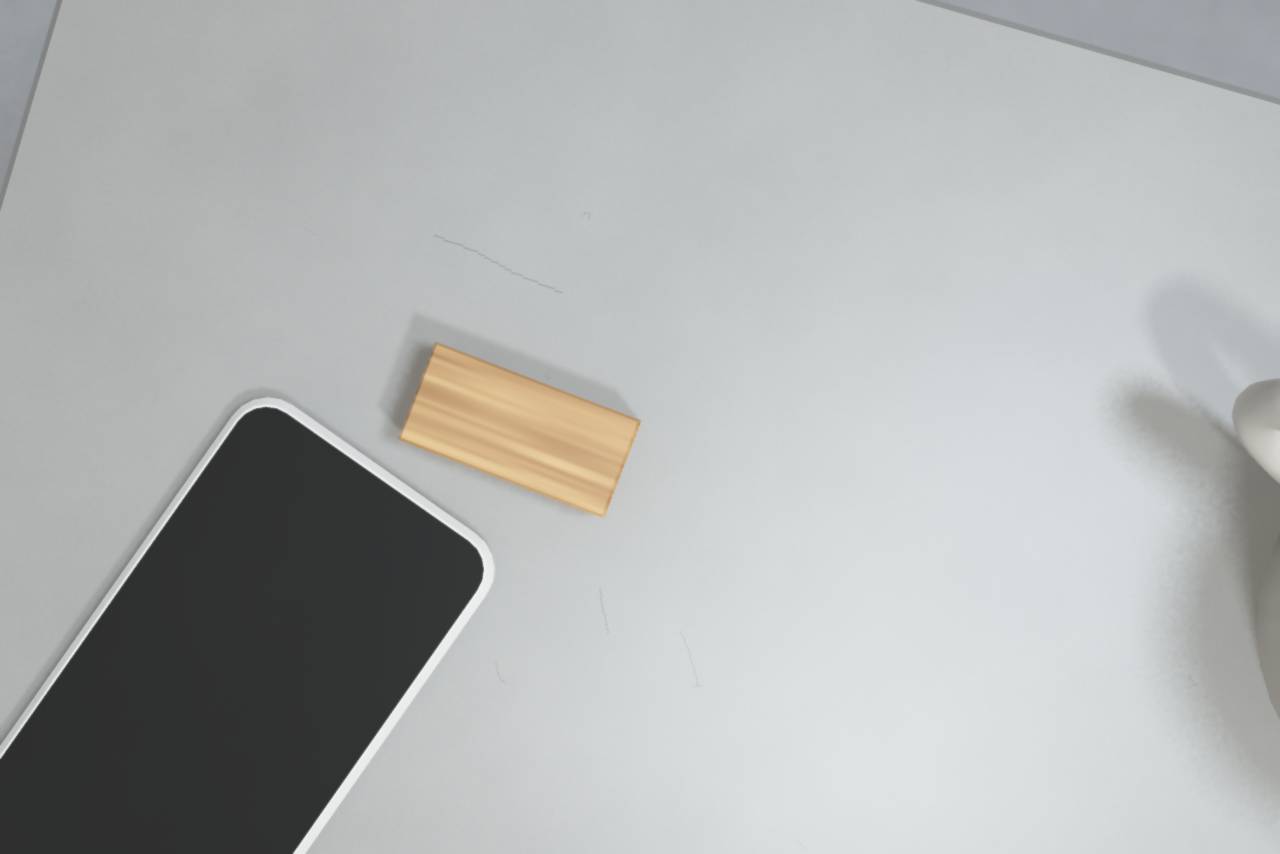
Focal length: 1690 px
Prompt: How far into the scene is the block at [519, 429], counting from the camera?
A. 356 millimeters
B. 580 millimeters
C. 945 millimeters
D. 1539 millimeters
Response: A

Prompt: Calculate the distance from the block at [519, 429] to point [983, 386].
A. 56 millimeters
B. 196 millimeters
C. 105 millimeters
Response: C

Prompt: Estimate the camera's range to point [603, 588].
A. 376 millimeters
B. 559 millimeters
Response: A

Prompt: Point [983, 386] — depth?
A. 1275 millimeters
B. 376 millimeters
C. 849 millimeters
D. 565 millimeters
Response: B

